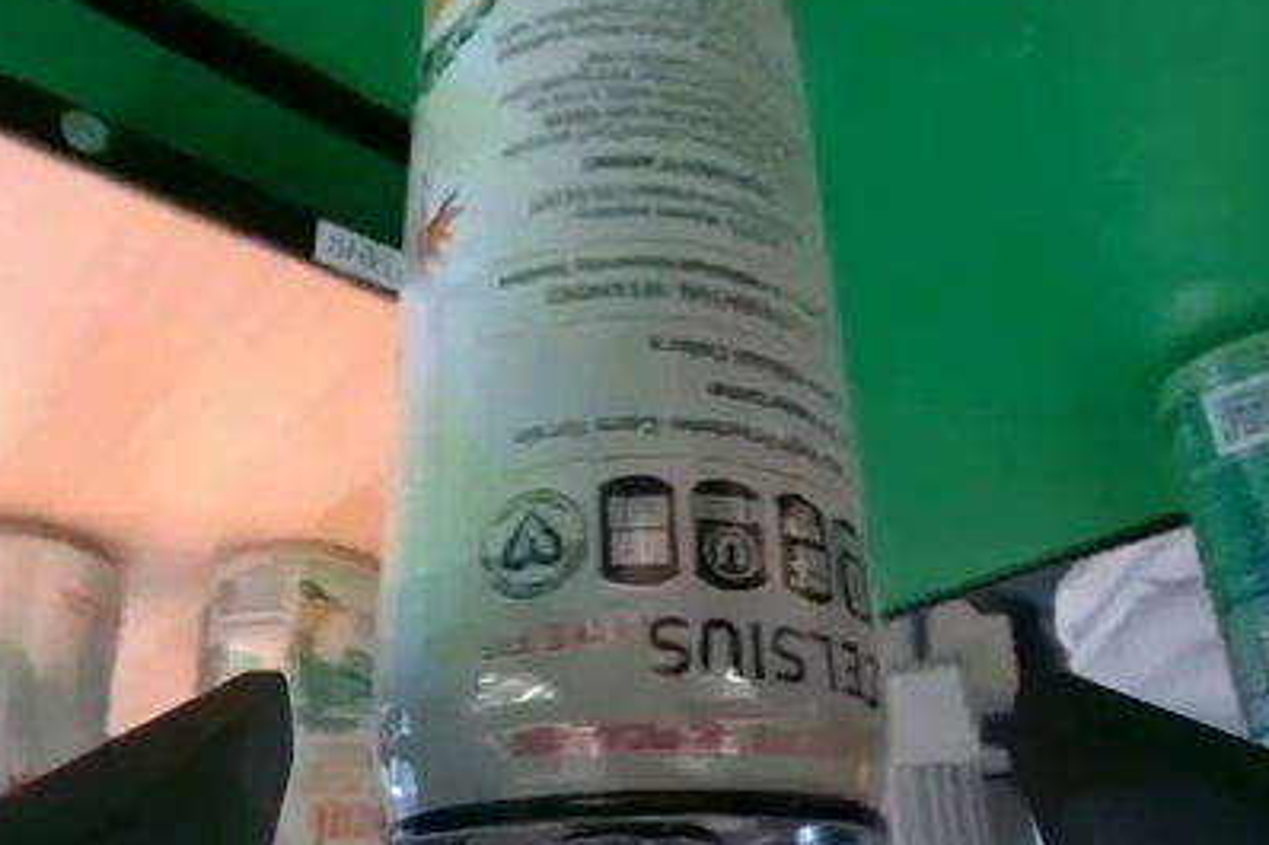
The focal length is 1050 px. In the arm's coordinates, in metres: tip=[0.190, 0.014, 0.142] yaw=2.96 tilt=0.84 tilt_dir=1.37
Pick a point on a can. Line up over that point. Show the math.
Can: pixel (632, 460)
Spot straight below the gripper: (681, 735)
Gap right in the picture ≈ -0.006 m
Gap up in the picture ≈ 0.015 m
Picture right, in the arm's axes = (cos(yaw), sin(yaw)) = (cos(2.96), sin(2.96)) = (-0.984, 0.181)
Picture up, in the arm's axes = (-sin(yaw), cos(yaw)) = (-0.181, -0.984)
Move = gap right · picture right + gap up · picture up = -0.006 · (-0.984, 0.181) + 0.015 · (-0.181, -0.984) = (0.003, -0.016) m
New position = tip + move = (0.190, 0.014) + (0.003, -0.016) = (0.193, -0.002) m
Distance to move = √(0.003² + (-0.016)²) = 0.016 m
Lined up to begin with (within 0.02 m)? 0.016 < 0.02, so yes
